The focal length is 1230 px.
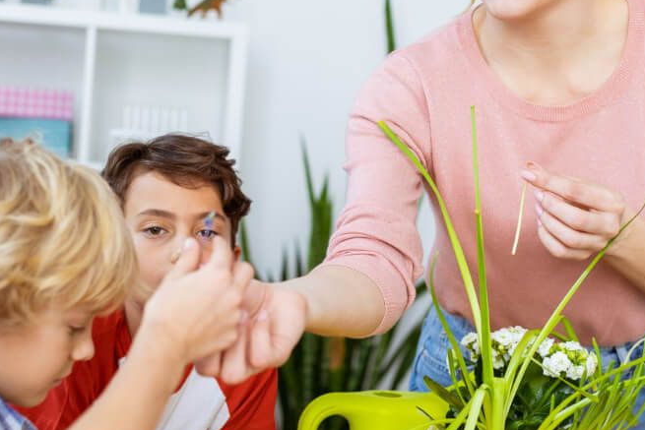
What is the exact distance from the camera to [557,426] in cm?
134

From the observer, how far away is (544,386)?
134 cm

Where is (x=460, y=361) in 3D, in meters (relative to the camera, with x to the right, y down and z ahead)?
(0.15, 0.16, 1.36)

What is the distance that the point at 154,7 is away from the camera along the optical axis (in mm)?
3530

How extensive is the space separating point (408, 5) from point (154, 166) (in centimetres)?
199

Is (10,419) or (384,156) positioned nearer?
(10,419)

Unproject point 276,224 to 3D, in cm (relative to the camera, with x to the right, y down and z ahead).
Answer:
(-15, 3, 385)

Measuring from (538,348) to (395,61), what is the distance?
0.65m

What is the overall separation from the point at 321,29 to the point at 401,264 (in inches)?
87.7

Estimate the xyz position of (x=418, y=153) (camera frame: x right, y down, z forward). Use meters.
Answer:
(0.14, -0.09, 1.82)

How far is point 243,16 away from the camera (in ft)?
12.4

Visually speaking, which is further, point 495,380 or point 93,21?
point 93,21

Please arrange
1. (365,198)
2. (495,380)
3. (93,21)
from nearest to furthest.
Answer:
1. (495,380)
2. (365,198)
3. (93,21)

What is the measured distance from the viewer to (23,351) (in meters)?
1.19

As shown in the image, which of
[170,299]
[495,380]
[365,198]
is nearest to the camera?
[170,299]

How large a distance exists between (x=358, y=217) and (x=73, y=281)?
608mm

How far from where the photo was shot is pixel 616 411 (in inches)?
53.1

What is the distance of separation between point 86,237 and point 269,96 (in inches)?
105

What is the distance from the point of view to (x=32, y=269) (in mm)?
1147

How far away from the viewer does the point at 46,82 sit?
3.71 m

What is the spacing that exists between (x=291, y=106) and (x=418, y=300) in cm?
71

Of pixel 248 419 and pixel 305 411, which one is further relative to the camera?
pixel 248 419

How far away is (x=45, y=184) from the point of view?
1173 millimetres
